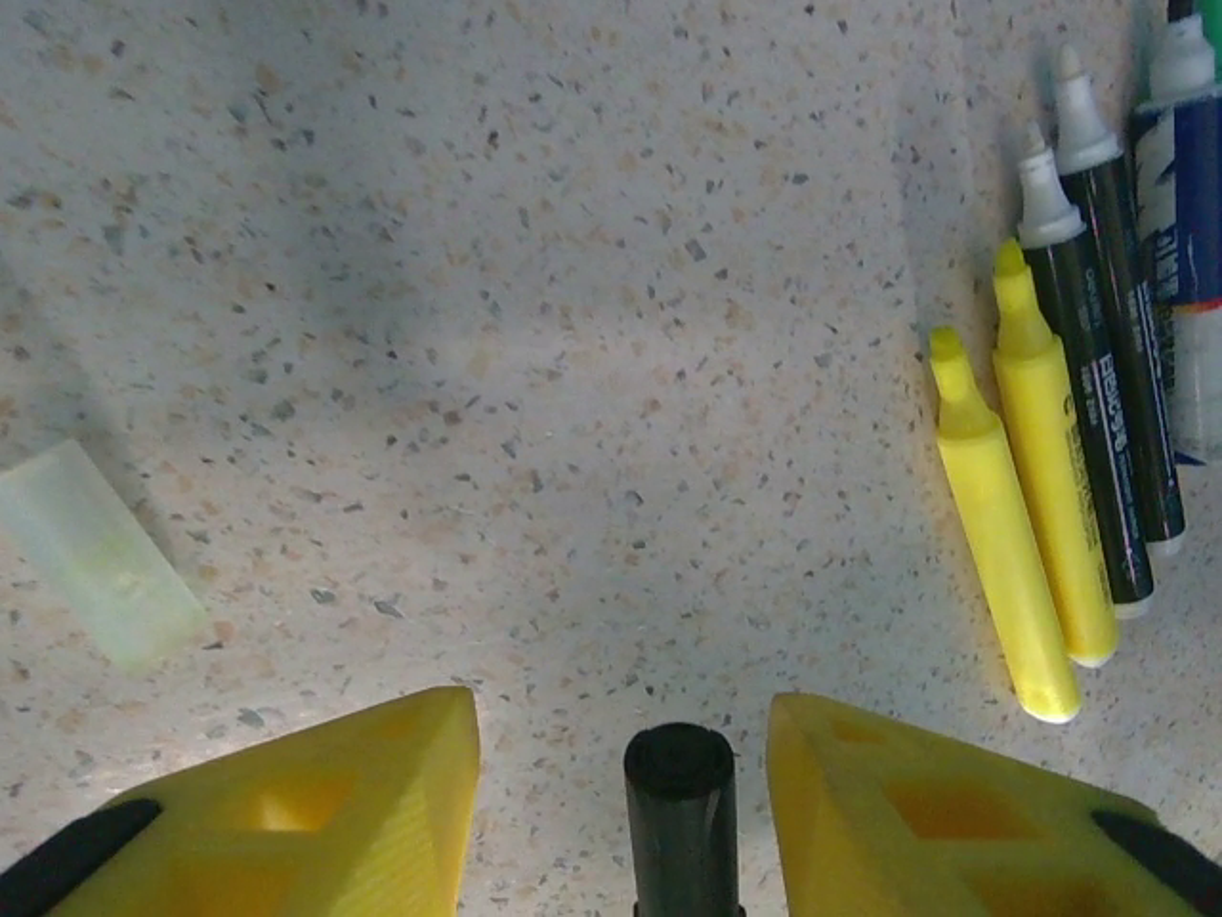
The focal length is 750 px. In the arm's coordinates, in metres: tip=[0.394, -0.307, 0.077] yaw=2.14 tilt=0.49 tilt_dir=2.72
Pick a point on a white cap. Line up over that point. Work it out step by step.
White cap: at (1089, 144)
Going straight down, the gripper lands at: (621, 730)
Error right in the image ≈ 0.136 m
Error up in the image ≈ 0.086 m
Image right, in the arm's axes = (cos(yaw), sin(yaw)) = (cos(2.14), sin(2.14)) = (-0.539, 0.842)
Image up, in the arm's axes = (-sin(yaw), cos(yaw)) = (-0.842, -0.539)
Move = error right × image right + error up × image up = 0.136 × (-0.539, 0.842) + 0.086 × (-0.842, -0.539) = (-0.146, 0.068) m
New position = tip + move = (0.394, -0.307) + (-0.146, 0.068) = (0.248, -0.239) m
Distance to move = √((-0.146)² + 0.068²) = 0.161 m
Already lined up (within 0.02 m)? 0.161 ≥ 0.02, so no
